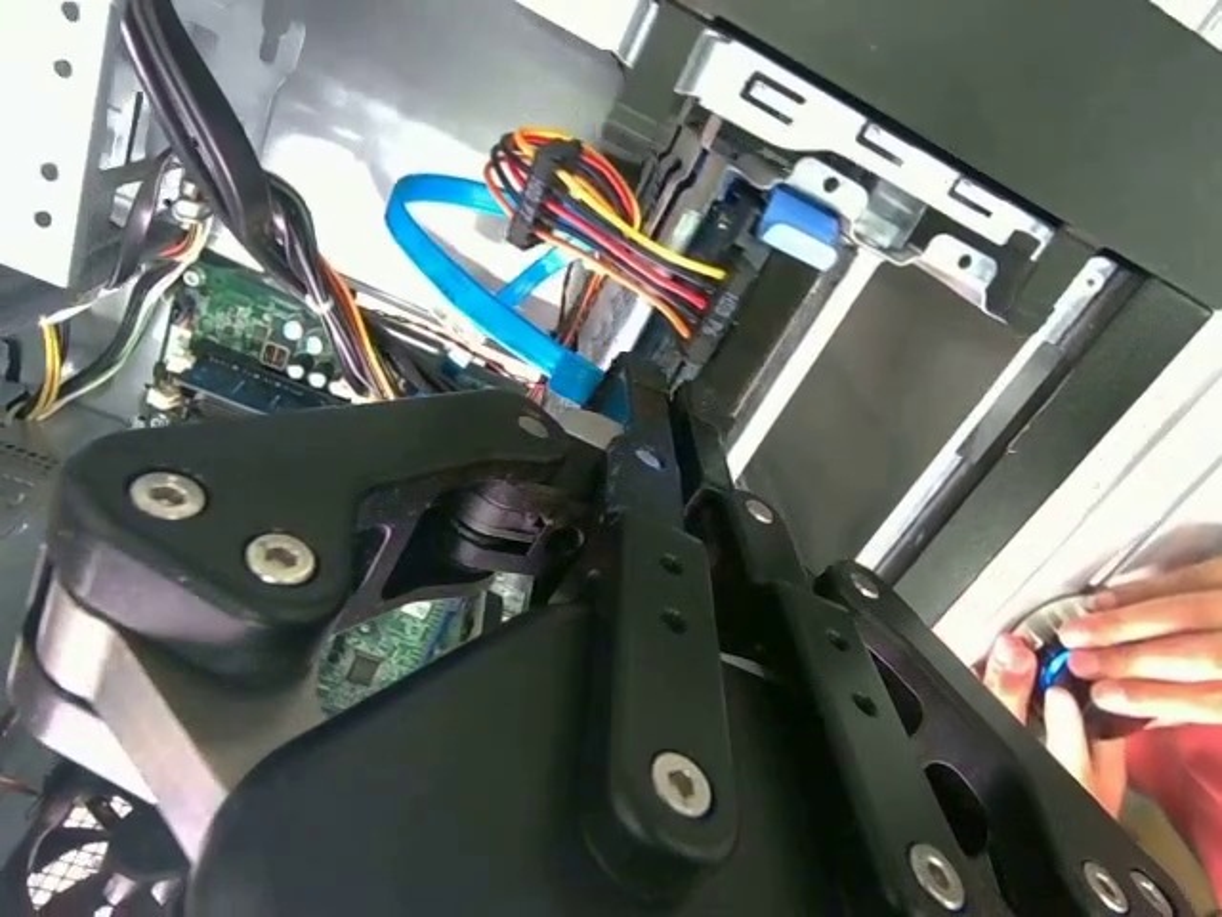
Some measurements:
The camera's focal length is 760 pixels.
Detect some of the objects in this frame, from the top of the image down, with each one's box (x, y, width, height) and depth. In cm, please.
1. black cable bundle: [122, 0, 277, 397]; 20.9 cm
2. metal bracket: [0, 0, 124, 287]; 13.8 cm
3. metal bracket: [676, 31, 376, 214]; 13.8 cm
4. multicolored power cable: [485, 128, 241, 216]; 16.7 cm
5. black cable bundle: [107, 151, 63, 137]; 22.5 cm
6. blue plastic latch: [756, 187, 84, 84]; 16.1 cm
7. green circuit board: [185, 260, 151, 113]; 31.1 cm
8. black cable bundle: [57, 264, 117, 137]; 30.0 cm
9. black cable bundle: [370, 317, 90, 78]; 27.1 cm
10. green circuit board: [319, 600, 149, 116]; 40.5 cm
11. black computer fan: [0, 762, 187, 155]; 32.1 cm

